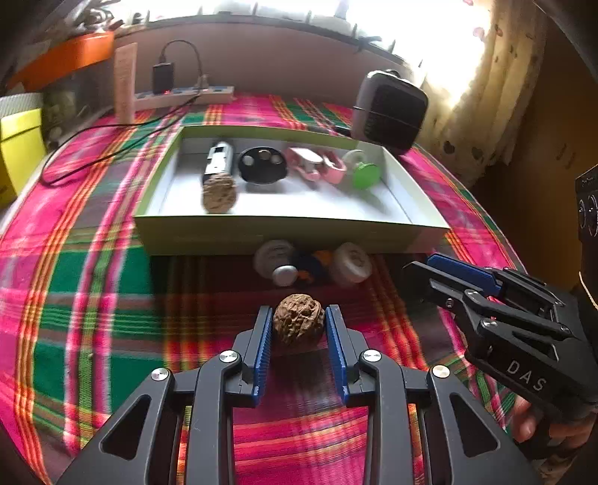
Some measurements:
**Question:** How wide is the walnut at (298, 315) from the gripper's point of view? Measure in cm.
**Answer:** My estimate is 2.5 cm.

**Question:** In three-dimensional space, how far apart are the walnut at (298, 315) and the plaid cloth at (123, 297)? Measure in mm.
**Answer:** Estimated: 109 mm.

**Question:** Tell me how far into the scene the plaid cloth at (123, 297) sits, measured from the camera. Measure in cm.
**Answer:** 11.1 cm.

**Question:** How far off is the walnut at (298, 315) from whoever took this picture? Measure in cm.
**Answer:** Maybe 10.7 cm.

